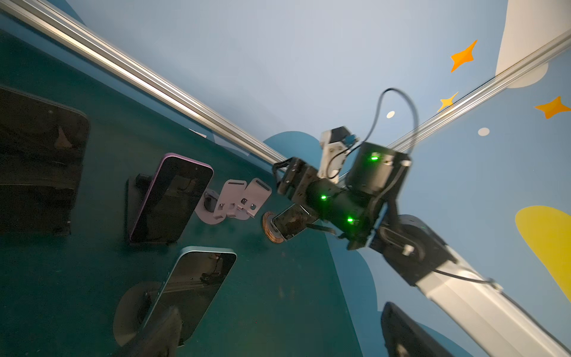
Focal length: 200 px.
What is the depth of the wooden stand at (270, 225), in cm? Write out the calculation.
True span ≈ 8.6 cm
Opposite edges: (265, 213), (278, 243)
Span in the image = √((278 - 265)² + (243 - 213)²) = 33 px
Depth = focal length · true span / span in the image = 200 · 8.6 / 33 = 52.1 cm
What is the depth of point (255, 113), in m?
0.520
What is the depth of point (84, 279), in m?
0.251
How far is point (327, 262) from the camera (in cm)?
71.6
